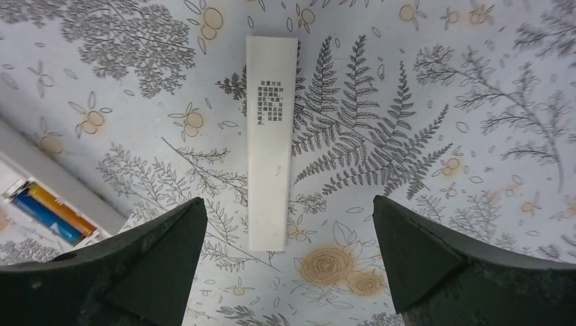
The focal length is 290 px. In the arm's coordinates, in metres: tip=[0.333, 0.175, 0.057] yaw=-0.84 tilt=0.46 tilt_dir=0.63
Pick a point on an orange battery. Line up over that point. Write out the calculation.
Orange battery: pixel (39, 193)
Going straight down, the gripper lands at: (286, 161)
Error right in the picture ~ -0.151 m
Error up in the picture ~ -0.008 m
Picture right, in the arm's axes = (cos(yaw), sin(yaw)) = (cos(-0.84), sin(-0.84)) = (0.667, -0.745)
Picture up, in the arm's axes = (-sin(yaw), cos(yaw)) = (0.745, 0.667)
Move = error right * picture right + error up * picture up = -0.151 * (0.667, -0.745) + (-0.008) * (0.745, 0.667) = (-0.107, 0.107) m
New position = tip + move = (0.333, 0.175) + (-0.107, 0.107) = (0.226, 0.282) m
Distance to move = sqrt((-0.107)**2 + 0.107**2) = 0.151 m
Lined up already (within 0.02 m)? 0.151 >= 0.02, so no
